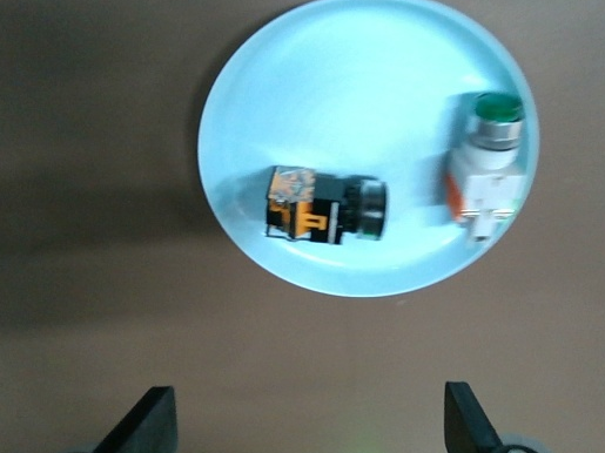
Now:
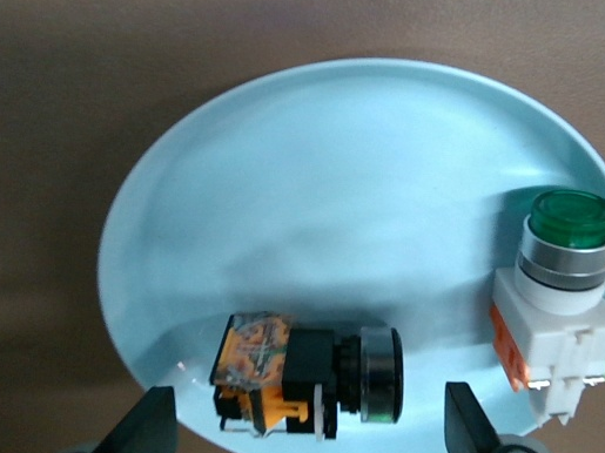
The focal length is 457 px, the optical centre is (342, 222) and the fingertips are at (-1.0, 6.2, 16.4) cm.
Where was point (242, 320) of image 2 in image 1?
[282, 169]
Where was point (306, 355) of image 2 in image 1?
[326, 189]
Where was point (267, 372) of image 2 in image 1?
[302, 194]
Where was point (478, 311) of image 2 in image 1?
[437, 180]
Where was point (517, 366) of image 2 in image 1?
[459, 205]
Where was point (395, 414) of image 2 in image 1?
[379, 234]
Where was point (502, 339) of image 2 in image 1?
[451, 193]
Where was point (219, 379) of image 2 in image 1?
[271, 195]
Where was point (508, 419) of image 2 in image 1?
[450, 259]
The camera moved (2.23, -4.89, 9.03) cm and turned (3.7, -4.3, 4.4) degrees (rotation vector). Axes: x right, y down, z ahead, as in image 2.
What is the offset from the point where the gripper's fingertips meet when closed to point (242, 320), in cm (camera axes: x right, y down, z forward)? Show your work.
In image 1: (282, 169)
Lens distortion: small
With the camera's turn undone = (282, 169) rotated by (-3.7, 4.3, -4.4) degrees = (314, 202)
Disparity in y = 202 - 320 = -118 px
Pixels from centre = 202 - 222 = -20 px
Depth = (focal length * move down - pixels from centre * move ahead) / disparity = (457 * (-4.89) - (-20) * 9.03) / (-118) = (-2234.73 - (-180.6)) / (-118) = -2054.13 / (-118) = 17.4 cm
Right of the camera = (x - centre x) * depth / focal length = (242 - 342) * 17.4 / 457 = -3.8 cm
Down from the camera = (y - centre y) * depth / focal length = (320 - 222) * 17.4 / 457 = 3.7 cm
Offset = (right, down, depth) - fingertips = (-3.8, 3.7, 17.4) - (-1.0, 6.2, 16.4) = (-2.8, -2.5, 1.0) cm
Between the fingers? no
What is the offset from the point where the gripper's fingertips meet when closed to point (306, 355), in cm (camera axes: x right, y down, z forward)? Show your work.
In image 1: (326, 189)
Lens distortion: small
With the camera's turn undone = (326, 189) rotated by (-3.7, 4.3, -4.4) degrees = (359, 219)
Disparity in y = 219 - 355 = -136 px
Pixels from centre = 219 - 222 = -3 px
Depth = (focal length * move down - pixels from centre * move ahead) / disparity = (457 * (-4.89) - (-3) * 9.03) / (-136) = (-2234.73 - (-27.09)) / (-136) = -2207.64 / (-136) = 16.2 cm
Right of the camera = (x - centre x) * depth / focal length = (306 - 342) * 16.2 / 457 = -1.3 cm
Down from the camera = (y - centre y) * depth / focal length = (355 - 222) * 16.2 / 457 = 4.7 cm
Offset = (right, down, depth) - fingertips = (-1.3, 4.7, 16.2) - (-1.0, 6.2, 16.4) = (-0.3, -1.5, -0.2) cm
Between the fingers? maybe
